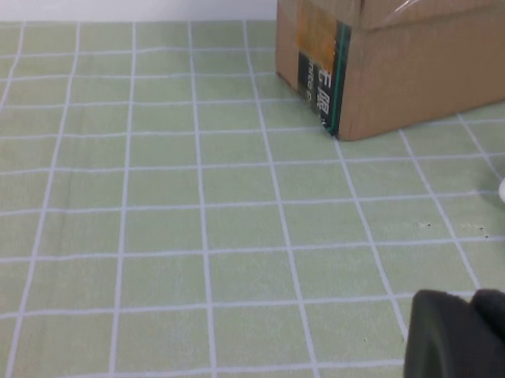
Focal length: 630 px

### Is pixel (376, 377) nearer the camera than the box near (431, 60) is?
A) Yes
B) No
A

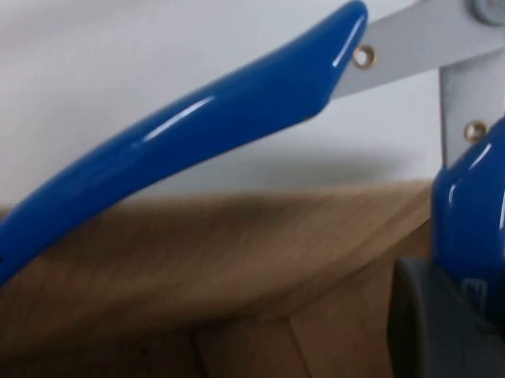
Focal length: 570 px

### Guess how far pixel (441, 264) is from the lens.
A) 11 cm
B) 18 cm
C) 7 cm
A

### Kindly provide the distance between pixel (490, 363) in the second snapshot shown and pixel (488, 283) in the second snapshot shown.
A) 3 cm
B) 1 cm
A

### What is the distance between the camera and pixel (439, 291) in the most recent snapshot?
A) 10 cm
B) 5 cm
A

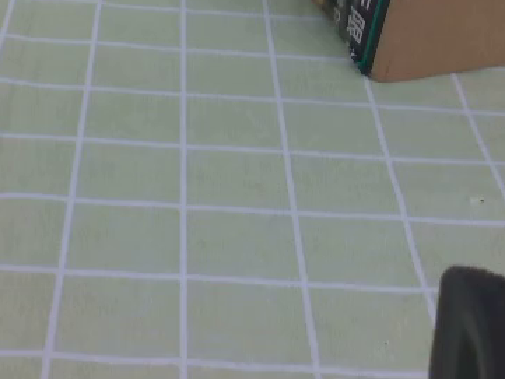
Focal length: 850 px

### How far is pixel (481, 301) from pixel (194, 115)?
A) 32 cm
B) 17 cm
A

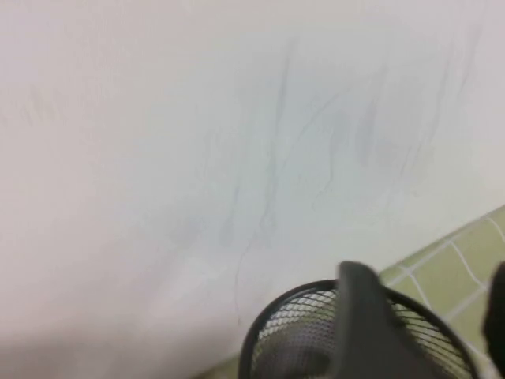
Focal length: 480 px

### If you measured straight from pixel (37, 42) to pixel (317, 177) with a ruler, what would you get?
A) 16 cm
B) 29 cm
A

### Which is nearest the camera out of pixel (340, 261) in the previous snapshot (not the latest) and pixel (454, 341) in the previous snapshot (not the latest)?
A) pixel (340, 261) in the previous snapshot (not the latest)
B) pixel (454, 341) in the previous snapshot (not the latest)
B

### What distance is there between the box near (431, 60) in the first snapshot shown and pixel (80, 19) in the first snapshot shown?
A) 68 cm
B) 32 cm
B

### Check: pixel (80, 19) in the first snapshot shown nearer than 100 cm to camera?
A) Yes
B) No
A

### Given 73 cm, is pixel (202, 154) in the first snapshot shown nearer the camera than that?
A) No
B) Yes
B

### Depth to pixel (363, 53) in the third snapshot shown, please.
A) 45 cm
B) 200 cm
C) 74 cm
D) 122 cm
A

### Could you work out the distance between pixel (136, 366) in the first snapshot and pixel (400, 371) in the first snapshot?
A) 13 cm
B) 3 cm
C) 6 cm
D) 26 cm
A

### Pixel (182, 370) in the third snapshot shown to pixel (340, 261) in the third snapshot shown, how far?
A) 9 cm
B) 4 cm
A

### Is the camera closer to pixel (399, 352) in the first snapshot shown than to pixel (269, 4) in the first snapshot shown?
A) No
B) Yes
B

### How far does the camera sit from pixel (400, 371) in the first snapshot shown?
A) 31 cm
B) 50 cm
A

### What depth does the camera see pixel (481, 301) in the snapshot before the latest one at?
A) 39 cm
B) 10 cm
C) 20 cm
B

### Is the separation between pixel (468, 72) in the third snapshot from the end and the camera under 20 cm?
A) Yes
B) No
A

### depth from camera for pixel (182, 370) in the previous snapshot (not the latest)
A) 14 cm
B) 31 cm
B

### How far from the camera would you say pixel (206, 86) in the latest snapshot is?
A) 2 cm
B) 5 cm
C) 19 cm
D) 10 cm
C

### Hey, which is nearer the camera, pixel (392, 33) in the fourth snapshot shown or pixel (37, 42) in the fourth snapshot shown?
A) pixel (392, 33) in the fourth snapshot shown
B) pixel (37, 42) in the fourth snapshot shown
B

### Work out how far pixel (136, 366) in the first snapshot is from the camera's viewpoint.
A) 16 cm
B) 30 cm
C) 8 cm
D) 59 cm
B

